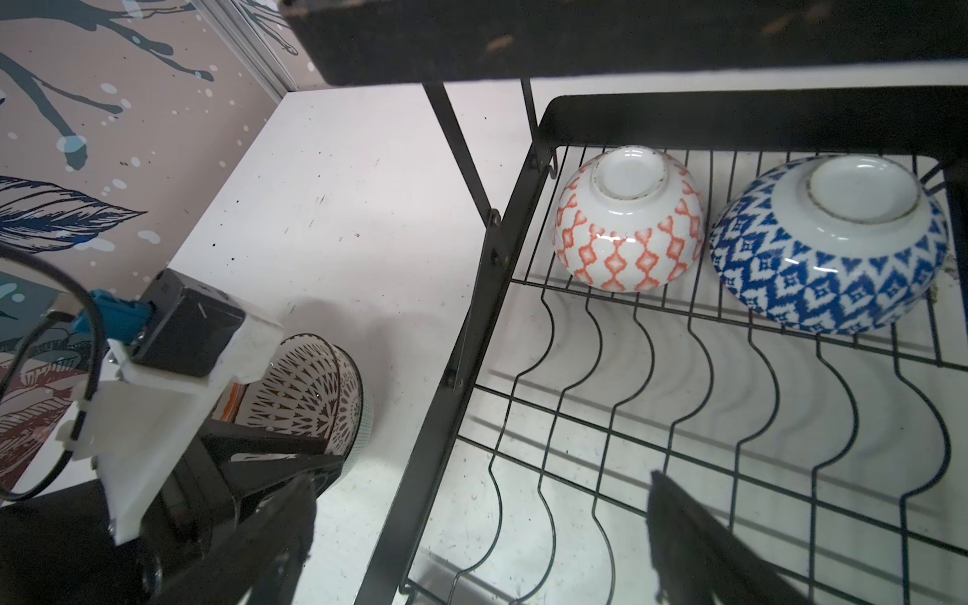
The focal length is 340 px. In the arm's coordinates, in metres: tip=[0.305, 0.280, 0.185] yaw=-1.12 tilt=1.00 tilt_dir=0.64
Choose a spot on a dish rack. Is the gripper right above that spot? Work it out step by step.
Dish rack: pixel (835, 518)
Going straight down, the gripper lands at: (548, 498)
Offset right in the image: about 0.150 m
Offset up in the image: about -0.008 m
Image right, in the arm's axes = (cos(yaw), sin(yaw)) = (cos(-1.12), sin(-1.12)) = (0.436, -0.900)
Image up, in the arm's axes = (-sin(yaw), cos(yaw)) = (0.900, 0.436)
Move = offset right * image right + offset up * image up = 0.150 * (0.436, -0.900) + (-0.008) * (0.900, 0.436) = (0.058, -0.138) m
Target = tip + move = (0.305, 0.280) + (0.058, -0.138) = (0.363, 0.142) m
Length of the move = sqrt(0.058^2 + (-0.138)^2) = 0.150 m
Lined up (within 0.02 m)? 0.150 >= 0.02, so no
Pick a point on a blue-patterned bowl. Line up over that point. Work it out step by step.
Blue-patterned bowl: pixel (828, 242)
Going straight down, the gripper lands at: (548, 498)
Offset right in the image: about 0.172 m
Offset up in the image: about 0.116 m
Image right, in the arm's axes = (cos(yaw), sin(yaw)) = (cos(-1.12), sin(-1.12)) = (0.436, -0.900)
Image up, in the arm's axes = (-sin(yaw), cos(yaw)) = (0.900, 0.436)
Move = offset right * image right + offset up * image up = 0.172 * (0.436, -0.900) + 0.116 * (0.900, 0.436) = (0.179, -0.104) m
Target = tip + move = (0.305, 0.280) + (0.179, -0.104) = (0.484, 0.176) m
Length of the move = sqrt(0.179^2 + (-0.104)^2) = 0.207 m
Lined up before moving (within 0.02 m)? 0.207 >= 0.02, so no
